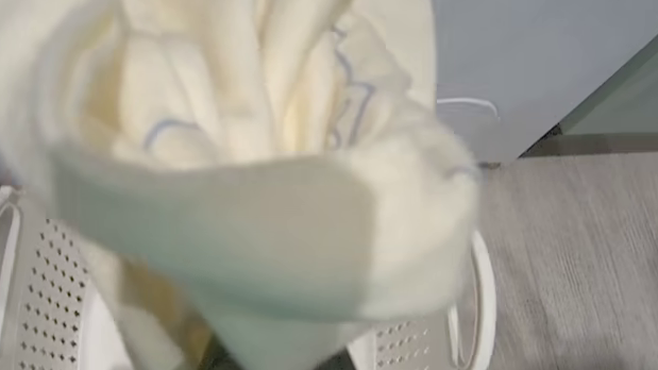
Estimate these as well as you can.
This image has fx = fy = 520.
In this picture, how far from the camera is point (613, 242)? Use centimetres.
Somewhere near 52.3 centimetres.

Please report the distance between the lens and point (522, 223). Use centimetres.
Somewhere near 51.3 centimetres.

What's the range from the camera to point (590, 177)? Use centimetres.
Approximately 55.1 centimetres.

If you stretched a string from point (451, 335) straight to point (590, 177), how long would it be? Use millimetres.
Looks like 320 millimetres.

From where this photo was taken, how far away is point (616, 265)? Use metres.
Close to 0.513 metres.

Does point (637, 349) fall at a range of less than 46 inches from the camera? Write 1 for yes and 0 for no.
1

